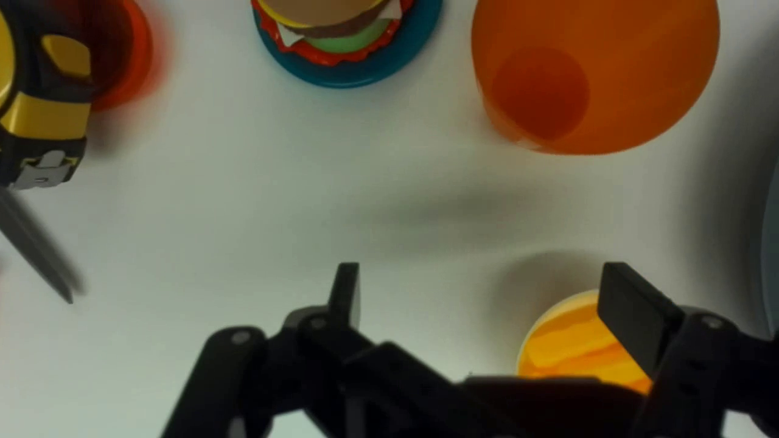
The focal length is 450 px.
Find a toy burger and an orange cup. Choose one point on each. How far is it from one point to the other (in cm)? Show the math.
Toy burger: at (328, 37), depth ≈ 18.8 cm
Orange cup: at (593, 67), depth ≈ 20.6 cm
Offset across the image ≈ 12.0 cm
Depth offset = 20.6 - 18.8 = 1.8 cm
Total distance = sqrt(offset across the image^2 + depth offset^2) = sqrt(12.0^2 + 1.8^2) = 12.1 cm
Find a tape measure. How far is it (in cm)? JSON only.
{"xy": [47, 89], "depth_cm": 19.0}
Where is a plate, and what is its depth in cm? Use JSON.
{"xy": [353, 75], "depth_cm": 21.5}
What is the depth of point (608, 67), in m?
0.194
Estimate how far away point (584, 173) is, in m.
0.221
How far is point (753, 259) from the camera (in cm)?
21.5
